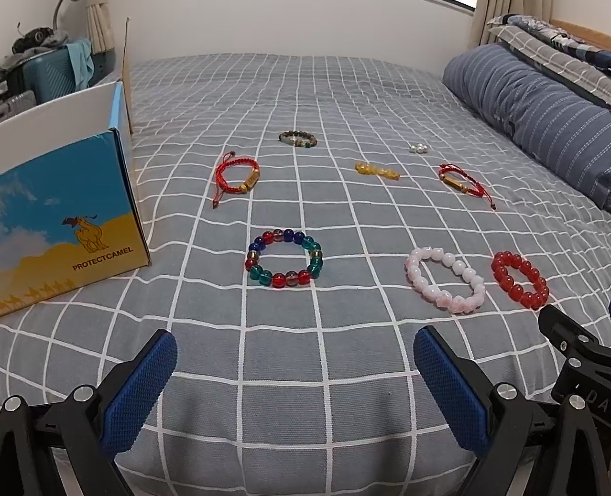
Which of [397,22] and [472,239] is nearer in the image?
[472,239]

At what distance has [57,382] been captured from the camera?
0.420ft

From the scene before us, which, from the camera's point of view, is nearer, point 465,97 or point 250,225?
point 250,225

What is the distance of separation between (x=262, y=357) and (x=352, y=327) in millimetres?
60

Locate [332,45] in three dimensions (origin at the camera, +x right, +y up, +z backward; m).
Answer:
(0.126, 0.872, -1.044)

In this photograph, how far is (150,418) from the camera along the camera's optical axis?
13.0 cm

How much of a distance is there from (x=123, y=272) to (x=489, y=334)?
293 millimetres

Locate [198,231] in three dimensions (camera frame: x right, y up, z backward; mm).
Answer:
(-94, 15, -247)

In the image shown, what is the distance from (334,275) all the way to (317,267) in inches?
0.56

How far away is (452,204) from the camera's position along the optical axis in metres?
0.32

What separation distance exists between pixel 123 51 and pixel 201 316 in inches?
58.09

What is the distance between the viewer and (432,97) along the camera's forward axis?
2.896ft

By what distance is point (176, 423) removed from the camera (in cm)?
13.2

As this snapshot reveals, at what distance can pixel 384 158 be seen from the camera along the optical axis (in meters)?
0.40

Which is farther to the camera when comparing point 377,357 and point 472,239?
point 472,239

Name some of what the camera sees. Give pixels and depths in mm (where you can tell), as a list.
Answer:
- open blue-and-yellow cardboard box (24,235)
- grey checked bed (296,392): 151 mm
- multicoloured bead bracelet (283,258)
- rolled striped duvet (559,129)
- dark bead bracelet (297,138)

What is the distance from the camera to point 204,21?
93.3cm

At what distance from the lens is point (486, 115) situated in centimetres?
77.6
